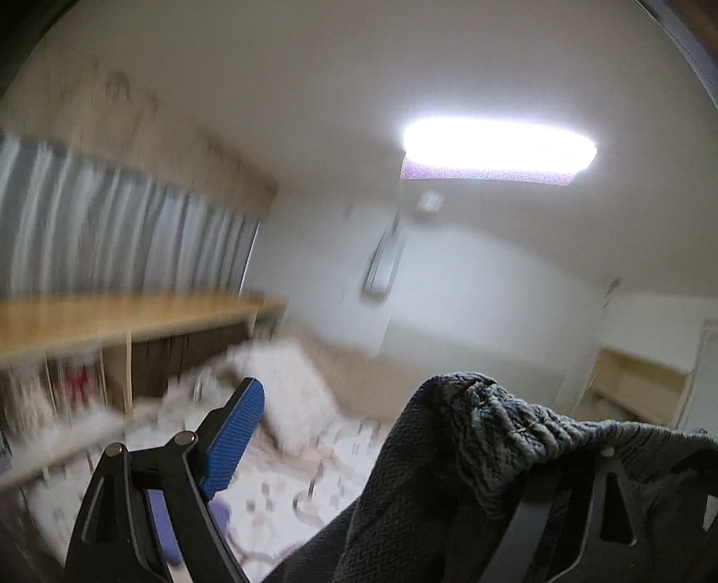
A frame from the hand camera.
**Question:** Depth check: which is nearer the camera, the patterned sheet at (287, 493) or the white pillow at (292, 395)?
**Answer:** patterned sheet

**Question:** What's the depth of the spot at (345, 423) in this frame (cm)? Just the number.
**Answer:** 107.6

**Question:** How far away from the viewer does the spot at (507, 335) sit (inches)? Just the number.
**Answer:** 52.7

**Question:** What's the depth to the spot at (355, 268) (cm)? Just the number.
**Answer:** 142.2

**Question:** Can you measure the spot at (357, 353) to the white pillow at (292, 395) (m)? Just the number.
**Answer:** 0.557

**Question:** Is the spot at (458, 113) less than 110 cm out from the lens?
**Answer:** yep

